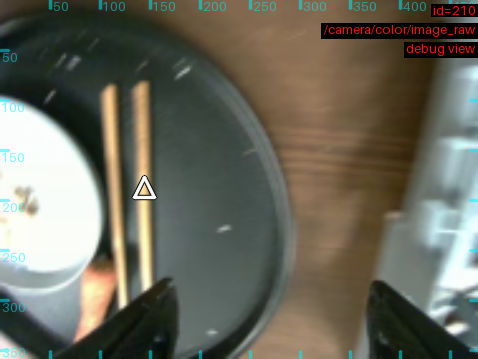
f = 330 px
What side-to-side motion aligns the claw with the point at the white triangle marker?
Something like 113 mm to the left.
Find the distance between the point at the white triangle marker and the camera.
I'd say 298 mm.
